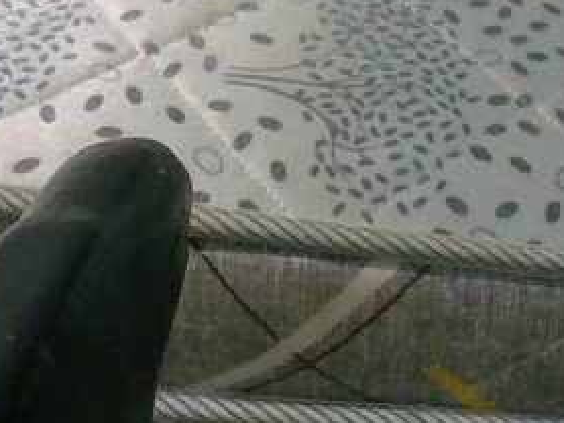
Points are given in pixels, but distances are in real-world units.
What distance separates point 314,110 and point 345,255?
57mm

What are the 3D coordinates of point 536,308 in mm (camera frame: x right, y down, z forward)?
(83, 32, 263)

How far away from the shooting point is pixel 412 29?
1.045ft

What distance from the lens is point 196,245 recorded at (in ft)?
0.877

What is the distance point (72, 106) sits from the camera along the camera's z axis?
0.960 feet

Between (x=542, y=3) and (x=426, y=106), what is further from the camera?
(x=542, y=3)

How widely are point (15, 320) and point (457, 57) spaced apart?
0.265 meters

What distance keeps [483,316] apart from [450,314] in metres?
0.011

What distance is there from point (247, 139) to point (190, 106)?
0.080 ft

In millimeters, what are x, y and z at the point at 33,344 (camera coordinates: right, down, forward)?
(-18, 10, 67)

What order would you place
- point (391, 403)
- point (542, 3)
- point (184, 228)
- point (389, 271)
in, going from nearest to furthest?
point (184, 228) < point (389, 271) < point (391, 403) < point (542, 3)

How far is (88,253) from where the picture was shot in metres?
0.076

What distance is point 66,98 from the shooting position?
29.4 cm

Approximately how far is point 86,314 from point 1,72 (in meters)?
0.249

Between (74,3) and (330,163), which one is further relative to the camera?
(74,3)

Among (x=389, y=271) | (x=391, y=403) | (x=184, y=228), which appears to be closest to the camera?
(x=184, y=228)

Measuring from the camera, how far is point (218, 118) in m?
0.290

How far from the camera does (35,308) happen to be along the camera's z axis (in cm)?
7.0

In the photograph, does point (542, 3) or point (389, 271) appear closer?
point (389, 271)

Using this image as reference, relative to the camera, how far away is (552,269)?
0.260 meters

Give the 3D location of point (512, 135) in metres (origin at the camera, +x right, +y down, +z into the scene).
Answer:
(0.083, -0.027, 0.289)

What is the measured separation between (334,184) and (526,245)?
6.6cm

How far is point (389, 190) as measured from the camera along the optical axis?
0.275 metres
